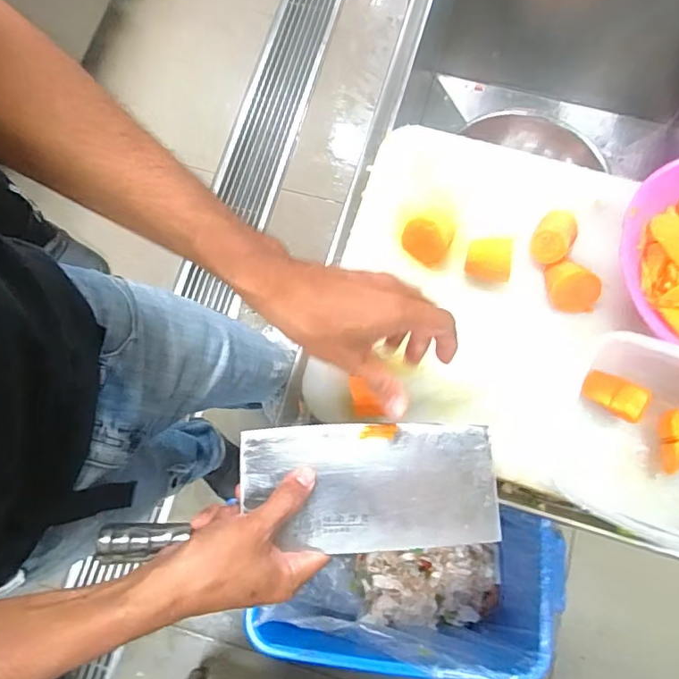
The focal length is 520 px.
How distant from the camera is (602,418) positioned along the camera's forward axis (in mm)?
485

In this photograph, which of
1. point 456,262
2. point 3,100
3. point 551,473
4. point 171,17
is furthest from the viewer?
point 171,17

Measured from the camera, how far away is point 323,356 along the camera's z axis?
39.2 cm

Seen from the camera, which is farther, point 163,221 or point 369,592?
point 369,592

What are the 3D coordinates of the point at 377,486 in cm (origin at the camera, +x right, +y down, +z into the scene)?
(3.2, 12.3, 43.4)

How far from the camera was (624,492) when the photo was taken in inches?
18.04

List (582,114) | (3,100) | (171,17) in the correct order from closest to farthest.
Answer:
(3,100) < (582,114) < (171,17)

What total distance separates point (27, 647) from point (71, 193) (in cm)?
29.1

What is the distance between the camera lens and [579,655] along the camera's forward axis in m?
1.148

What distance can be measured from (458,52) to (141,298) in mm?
842

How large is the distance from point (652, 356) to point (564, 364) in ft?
0.256

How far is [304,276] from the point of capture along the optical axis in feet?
1.219

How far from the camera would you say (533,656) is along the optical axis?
73.6 centimetres

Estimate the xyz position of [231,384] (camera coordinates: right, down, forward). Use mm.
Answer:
(-152, 64, 735)

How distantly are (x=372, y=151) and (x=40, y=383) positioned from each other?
433mm

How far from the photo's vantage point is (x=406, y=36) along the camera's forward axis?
0.669 metres

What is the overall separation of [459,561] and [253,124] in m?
1.487

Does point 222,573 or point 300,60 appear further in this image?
point 300,60

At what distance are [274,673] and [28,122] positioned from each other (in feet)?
4.350

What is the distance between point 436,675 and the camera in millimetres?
724

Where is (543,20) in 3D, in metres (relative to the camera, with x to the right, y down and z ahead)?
(0.372, -0.581, 0.933)

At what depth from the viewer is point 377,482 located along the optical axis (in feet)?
1.426

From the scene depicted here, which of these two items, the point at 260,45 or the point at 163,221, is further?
the point at 260,45
